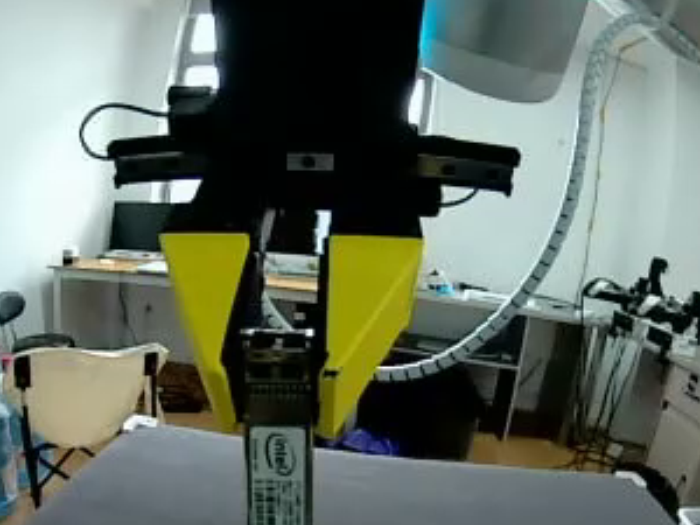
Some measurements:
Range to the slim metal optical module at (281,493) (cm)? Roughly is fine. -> Around 11 centimeters.
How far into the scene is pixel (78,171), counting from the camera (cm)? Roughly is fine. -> Approximately 262 centimeters.
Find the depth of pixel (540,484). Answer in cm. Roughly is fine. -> That's 52 centimeters.
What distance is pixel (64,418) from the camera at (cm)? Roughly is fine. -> 119 centimeters or so.
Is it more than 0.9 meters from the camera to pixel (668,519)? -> No
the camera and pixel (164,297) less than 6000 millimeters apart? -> Yes
